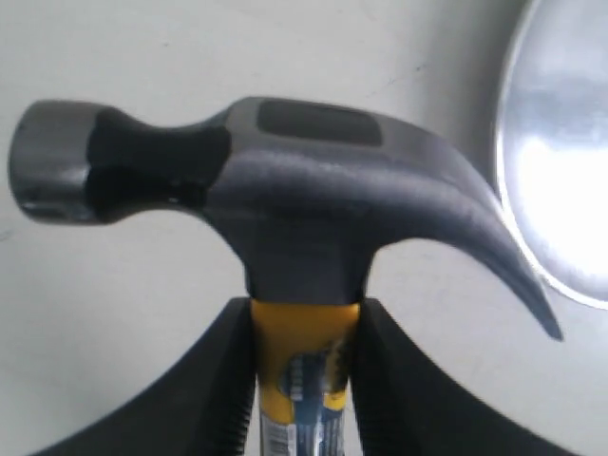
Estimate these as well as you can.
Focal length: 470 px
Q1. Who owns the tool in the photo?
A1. The photo doesn't show who owns it, so I can't tell.

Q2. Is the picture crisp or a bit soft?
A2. The picture is a bit soft, with slightly blurry edges.

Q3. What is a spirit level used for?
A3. A spirit level is used to check whether a surface is perfectly horizontal or vertical.

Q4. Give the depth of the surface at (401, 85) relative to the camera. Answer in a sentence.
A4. The camera sees the surface at (401, 85) at a depth of 18.6 cm.

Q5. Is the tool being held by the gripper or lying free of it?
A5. It appears to be held between the gripper's two dark fingers.

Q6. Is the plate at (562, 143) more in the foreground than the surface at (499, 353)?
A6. yep

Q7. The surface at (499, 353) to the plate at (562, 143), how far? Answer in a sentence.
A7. In the real scene, the surface at (499, 353) and the plate at (562, 143) are separated by 10.7 cm, point to point.

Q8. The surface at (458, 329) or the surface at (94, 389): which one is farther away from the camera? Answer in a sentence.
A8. Of the surface at (458, 329) and the surface at (94, 389), the one sitting further away is the surface at (458, 329).

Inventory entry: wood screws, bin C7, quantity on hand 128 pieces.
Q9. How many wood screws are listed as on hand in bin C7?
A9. The entry lists 128 pieces on hand.

